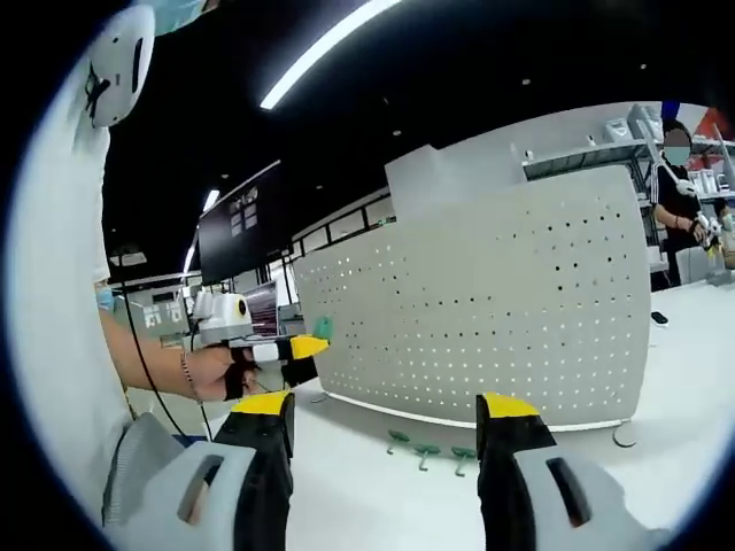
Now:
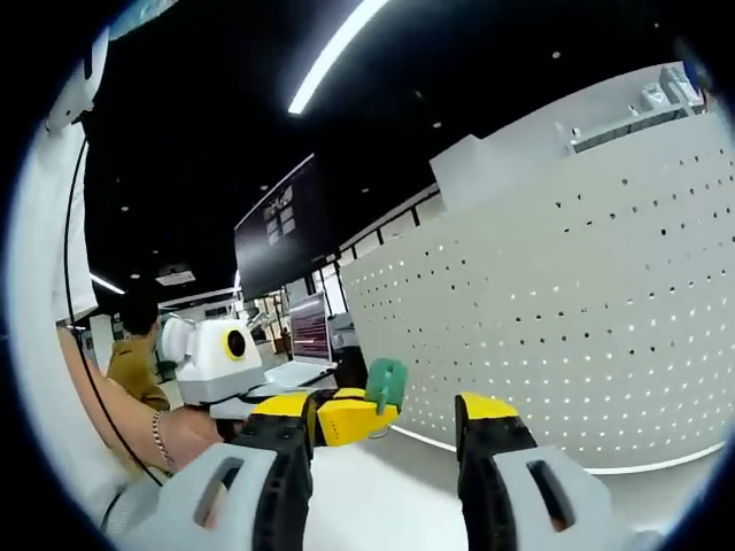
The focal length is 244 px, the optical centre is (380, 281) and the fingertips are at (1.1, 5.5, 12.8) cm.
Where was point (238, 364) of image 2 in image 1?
[242, 320]
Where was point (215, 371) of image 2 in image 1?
[232, 321]
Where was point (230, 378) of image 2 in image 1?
[239, 326]
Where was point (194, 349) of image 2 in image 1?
[218, 308]
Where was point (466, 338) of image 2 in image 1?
[405, 330]
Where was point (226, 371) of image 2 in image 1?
[238, 322]
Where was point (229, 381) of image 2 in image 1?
[239, 328]
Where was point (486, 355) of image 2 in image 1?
[421, 344]
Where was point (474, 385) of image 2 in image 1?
[409, 367]
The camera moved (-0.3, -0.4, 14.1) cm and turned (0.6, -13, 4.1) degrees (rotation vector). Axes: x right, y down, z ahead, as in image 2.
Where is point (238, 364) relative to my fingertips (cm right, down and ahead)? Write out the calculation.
Match in image 1: (242, 320)
Lens distortion: too large to triangulate
Depth ≈ 16.3 cm
Right of the camera ≈ -11.5 cm
Down from the camera ≈ 6.6 cm
Offset = (right, down, depth) − fingertips = (-11.5, 6.6, 16.3) − (1.1, 5.5, 12.8) = (-12.6, 1.1, 3.5) cm
Would closing now pinch that exact spot? no
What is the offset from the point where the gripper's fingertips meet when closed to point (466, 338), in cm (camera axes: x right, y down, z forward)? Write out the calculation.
Match in image 1: (405, 330)
Lens distortion: too large to triangulate
Depth ≈ 29.1 cm
Right of the camera ≈ 10.9 cm
Down from the camera ≈ 7.2 cm
Offset = (right, down, depth) − fingertips = (10.9, 7.2, 29.1) − (1.1, 5.5, 12.8) = (9.8, 1.7, 16.3) cm
Would closing now pinch that exact spot? no
